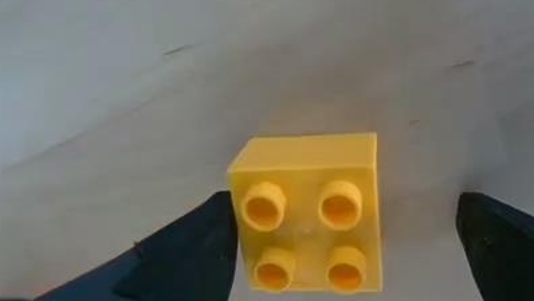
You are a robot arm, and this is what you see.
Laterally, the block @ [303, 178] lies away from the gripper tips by 0.010m left.
